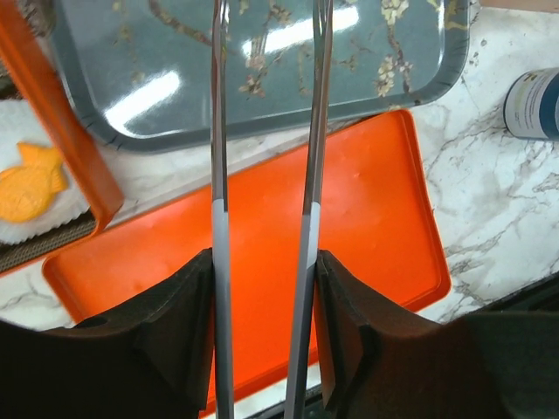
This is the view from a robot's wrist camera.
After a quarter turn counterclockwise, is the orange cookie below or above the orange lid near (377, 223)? Below
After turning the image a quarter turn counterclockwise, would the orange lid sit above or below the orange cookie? Above
